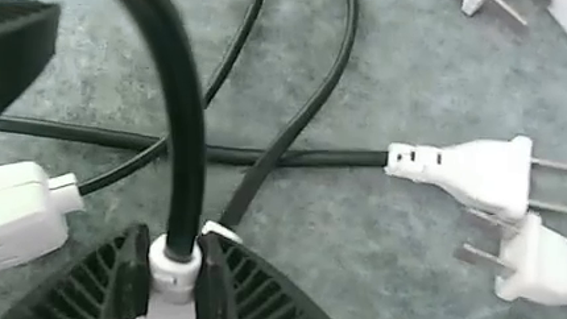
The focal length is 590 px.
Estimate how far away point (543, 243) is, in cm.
16.1
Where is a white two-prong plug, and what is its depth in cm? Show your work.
Position in the image: (539, 264)
Edges: (537, 302), (549, 229)
Span in the image = sqrt((549 - 537)^2 + (302 - 229)^2) = 74 px
Physical span ≈ 2.0 cm
Depth = focal length * physical span / span in the image = 590 * 2.0 / 74 = 15.9 cm
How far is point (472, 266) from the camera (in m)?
0.173
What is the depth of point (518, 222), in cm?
16.7
